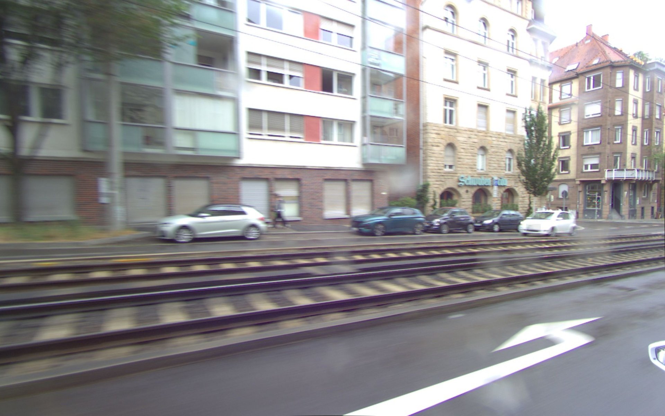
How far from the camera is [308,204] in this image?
66.4 feet

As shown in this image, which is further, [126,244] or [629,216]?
[629,216]

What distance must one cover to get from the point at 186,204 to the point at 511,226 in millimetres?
20068

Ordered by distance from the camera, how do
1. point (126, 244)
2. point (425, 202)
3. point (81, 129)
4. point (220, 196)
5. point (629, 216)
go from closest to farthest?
point (126, 244) → point (81, 129) → point (220, 196) → point (425, 202) → point (629, 216)

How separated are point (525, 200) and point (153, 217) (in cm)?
3049

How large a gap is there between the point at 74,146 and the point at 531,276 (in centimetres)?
1730

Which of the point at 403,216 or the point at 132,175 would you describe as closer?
the point at 132,175

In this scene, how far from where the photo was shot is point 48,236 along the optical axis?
36.1ft

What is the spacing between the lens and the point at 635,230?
25.4 m

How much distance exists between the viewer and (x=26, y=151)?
13.6m

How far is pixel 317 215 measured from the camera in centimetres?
2049

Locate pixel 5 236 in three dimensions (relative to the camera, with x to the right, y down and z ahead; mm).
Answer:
(-9826, 750, 10179)

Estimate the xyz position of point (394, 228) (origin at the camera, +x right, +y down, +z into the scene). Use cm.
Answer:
(306, 92, 1760)

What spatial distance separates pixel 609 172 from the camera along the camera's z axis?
41.1 meters

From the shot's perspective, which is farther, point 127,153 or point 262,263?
point 127,153

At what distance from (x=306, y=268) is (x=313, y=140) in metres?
13.6

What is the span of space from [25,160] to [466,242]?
51.9ft

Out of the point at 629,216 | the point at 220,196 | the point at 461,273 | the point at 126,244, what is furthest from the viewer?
the point at 629,216

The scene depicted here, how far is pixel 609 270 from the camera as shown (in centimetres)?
912

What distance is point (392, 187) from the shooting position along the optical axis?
2810 cm

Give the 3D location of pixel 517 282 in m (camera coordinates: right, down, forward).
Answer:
(3.94, 1.49, 7.36)

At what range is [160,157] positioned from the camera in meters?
16.1

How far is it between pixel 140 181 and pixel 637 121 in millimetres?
56328
